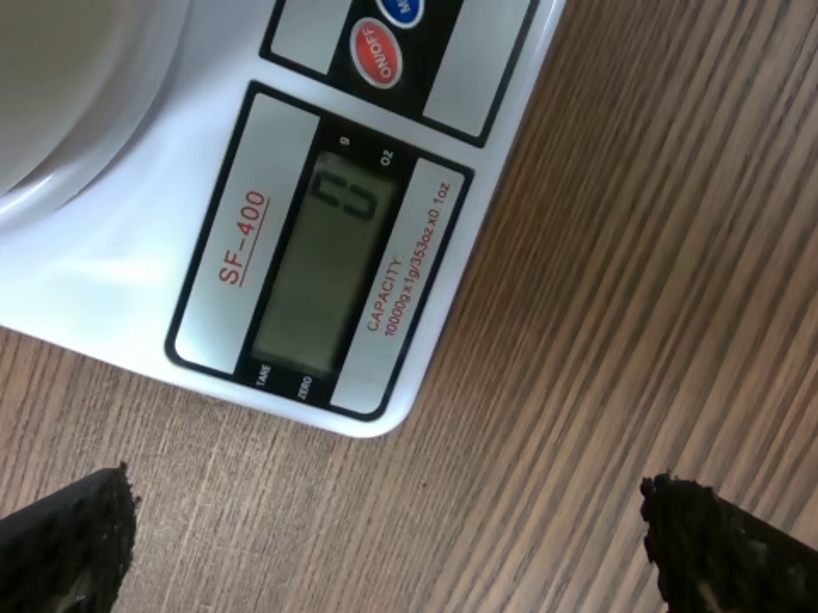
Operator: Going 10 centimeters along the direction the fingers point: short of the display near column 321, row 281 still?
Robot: no
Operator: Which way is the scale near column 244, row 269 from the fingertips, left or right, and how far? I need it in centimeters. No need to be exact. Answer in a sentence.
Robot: With respect to the gripper tips, the lateral displacement of the scale near column 244, row 269 is 4 centimeters left.
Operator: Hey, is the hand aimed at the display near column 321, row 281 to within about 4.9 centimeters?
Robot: yes
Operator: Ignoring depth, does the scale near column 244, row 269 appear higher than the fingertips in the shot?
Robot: Yes.
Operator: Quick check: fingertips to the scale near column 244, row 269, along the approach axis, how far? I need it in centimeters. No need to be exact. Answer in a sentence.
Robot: Along where the gripper points, the separation between its tips and the scale near column 244, row 269 is 5 centimeters.
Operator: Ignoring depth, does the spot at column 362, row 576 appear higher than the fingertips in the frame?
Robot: No.
